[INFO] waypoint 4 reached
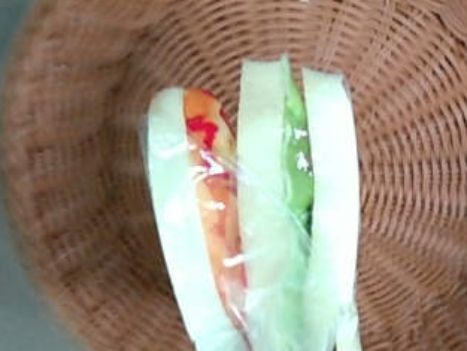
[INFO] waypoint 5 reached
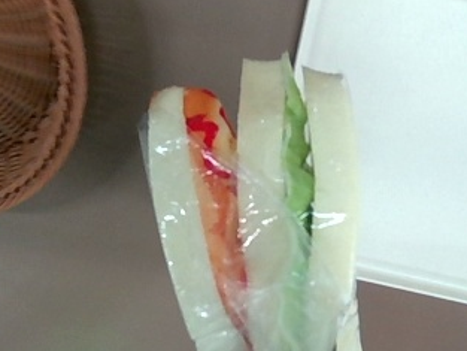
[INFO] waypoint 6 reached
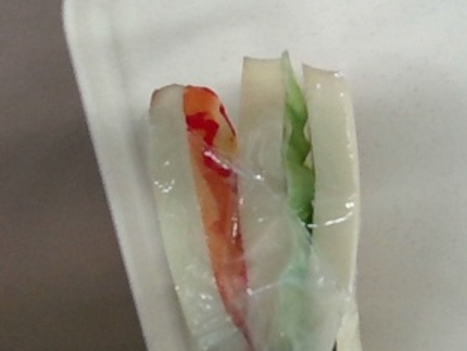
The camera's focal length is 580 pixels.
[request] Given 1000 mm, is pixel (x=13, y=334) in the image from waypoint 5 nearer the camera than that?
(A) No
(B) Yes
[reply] B
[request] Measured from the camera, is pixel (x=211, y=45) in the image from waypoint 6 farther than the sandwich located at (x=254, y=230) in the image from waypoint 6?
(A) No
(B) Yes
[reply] B
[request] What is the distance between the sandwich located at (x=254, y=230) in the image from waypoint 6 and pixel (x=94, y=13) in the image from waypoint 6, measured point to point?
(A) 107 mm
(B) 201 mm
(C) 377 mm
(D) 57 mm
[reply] A
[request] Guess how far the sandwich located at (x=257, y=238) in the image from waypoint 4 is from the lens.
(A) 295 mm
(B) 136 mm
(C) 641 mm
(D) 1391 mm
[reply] B
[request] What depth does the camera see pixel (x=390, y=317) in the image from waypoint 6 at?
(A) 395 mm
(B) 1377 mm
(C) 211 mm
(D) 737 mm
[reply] C
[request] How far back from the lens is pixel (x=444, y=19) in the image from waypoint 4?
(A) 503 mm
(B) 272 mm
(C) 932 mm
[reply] B
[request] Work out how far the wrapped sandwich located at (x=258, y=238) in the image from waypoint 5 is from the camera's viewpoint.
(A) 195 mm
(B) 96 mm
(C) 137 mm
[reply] C
